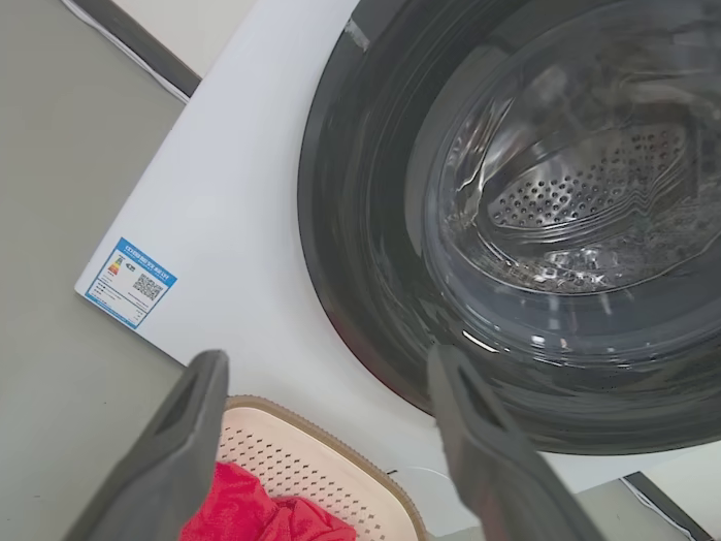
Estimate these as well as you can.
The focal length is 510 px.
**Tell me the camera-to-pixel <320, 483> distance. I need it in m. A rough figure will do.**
0.56 m

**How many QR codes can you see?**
There is one QR code.

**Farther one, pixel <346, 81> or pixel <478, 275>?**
pixel <478, 275>

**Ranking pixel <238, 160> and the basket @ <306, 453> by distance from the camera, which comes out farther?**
the basket @ <306, 453>

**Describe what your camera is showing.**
My two gray gripper fingers are in front of a white front-loading washing machine with a dark round door, and a pale pink basket holding red cloth sits nearby.

